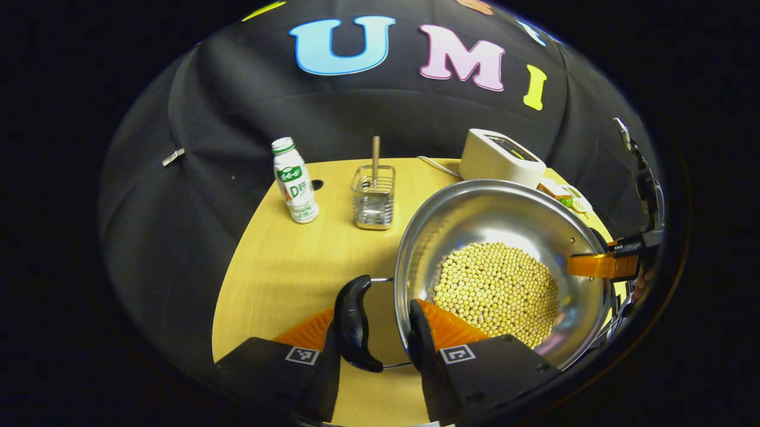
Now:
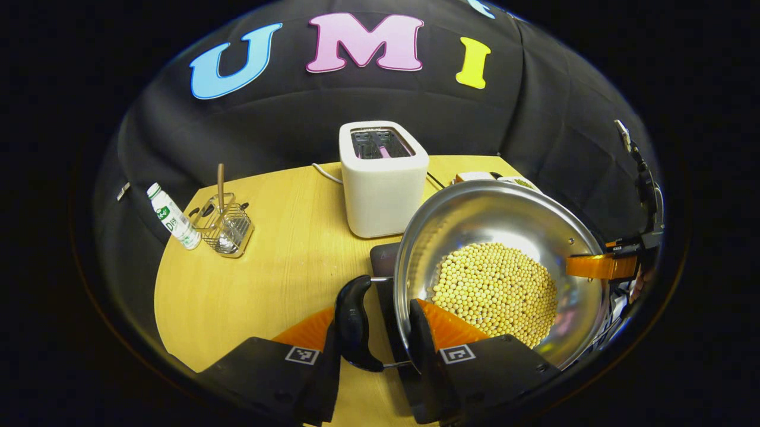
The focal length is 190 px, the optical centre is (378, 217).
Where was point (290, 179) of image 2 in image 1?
[407, 167]
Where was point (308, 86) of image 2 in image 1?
[419, 88]
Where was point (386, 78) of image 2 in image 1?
[478, 94]
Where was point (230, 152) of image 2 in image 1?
[330, 133]
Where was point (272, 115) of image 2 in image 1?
[383, 107]
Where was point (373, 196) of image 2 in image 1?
hidden
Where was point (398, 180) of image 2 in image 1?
[533, 177]
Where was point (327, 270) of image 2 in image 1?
hidden
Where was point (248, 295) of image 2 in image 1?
hidden
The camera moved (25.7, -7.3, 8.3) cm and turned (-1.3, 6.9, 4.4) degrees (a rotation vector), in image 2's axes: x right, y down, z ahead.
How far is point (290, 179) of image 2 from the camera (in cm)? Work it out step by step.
In image 1: (407, 167)
Lens distortion: too large to triangulate
Depth by eye ~ 48.9 cm
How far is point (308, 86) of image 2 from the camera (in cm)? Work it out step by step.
In image 1: (419, 88)
Lens distortion: too large to triangulate
Depth by eye ~ 41.9 cm
